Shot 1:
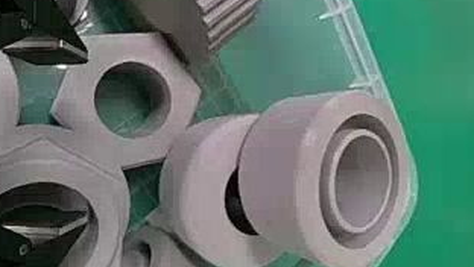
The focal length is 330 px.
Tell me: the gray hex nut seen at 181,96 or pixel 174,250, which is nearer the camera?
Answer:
pixel 174,250
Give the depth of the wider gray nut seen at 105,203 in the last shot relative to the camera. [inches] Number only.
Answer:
6.4
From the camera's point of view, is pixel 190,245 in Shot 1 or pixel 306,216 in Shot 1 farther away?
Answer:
pixel 190,245 in Shot 1
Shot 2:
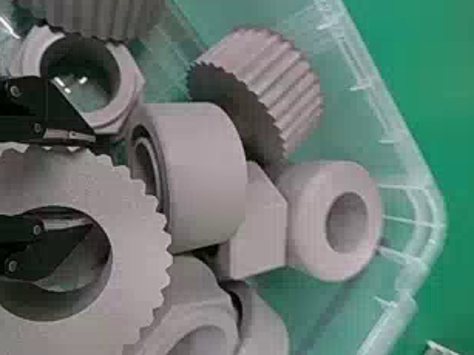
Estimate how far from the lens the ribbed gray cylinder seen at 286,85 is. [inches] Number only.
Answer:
8.9
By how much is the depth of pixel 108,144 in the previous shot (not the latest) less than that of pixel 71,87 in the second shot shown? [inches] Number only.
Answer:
2.0
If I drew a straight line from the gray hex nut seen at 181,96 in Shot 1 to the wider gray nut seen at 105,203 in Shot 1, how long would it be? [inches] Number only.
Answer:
3.8
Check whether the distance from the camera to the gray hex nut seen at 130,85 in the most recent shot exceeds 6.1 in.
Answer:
yes
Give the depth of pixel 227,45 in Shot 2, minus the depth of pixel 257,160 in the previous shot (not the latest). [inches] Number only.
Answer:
2.0
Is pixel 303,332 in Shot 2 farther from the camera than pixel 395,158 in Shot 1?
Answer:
yes
